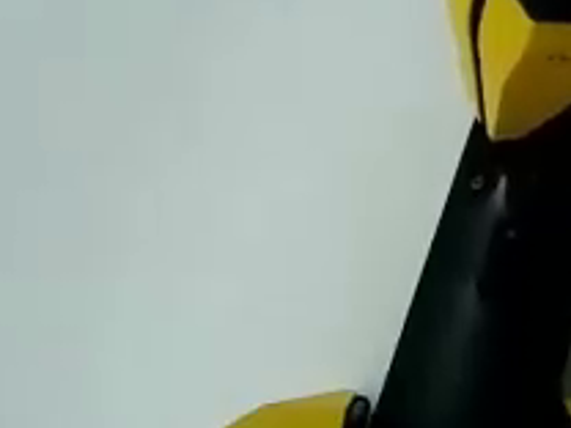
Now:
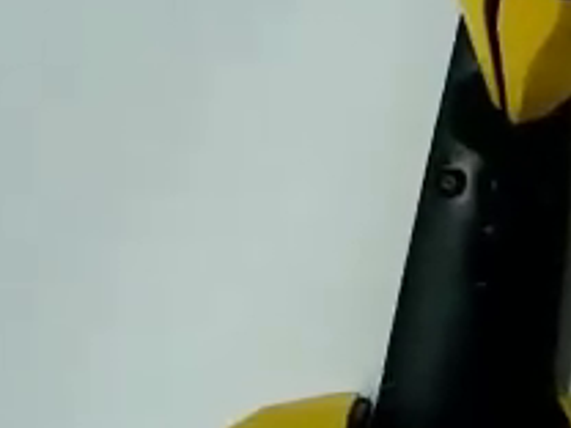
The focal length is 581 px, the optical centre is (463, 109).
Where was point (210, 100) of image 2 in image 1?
[215, 85]
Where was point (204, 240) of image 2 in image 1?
[207, 227]
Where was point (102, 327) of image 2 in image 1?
[102, 313]
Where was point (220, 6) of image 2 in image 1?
out of view
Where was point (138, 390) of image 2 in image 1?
[137, 378]
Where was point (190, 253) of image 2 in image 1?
[193, 240]
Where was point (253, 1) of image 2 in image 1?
out of view
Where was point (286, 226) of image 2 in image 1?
[291, 215]
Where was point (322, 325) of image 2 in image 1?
[325, 316]
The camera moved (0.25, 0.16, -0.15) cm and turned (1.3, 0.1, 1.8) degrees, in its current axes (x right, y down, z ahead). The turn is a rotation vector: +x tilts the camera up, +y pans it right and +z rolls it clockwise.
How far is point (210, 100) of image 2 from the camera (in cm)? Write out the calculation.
Same point in image 1: (215, 85)
Lens distortion: too large to triangulate
Estimated depth ≈ 17.7 cm
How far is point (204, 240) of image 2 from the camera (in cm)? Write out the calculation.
Same point in image 1: (207, 227)
Lens distortion: too large to triangulate
Estimated depth ≈ 14.9 cm
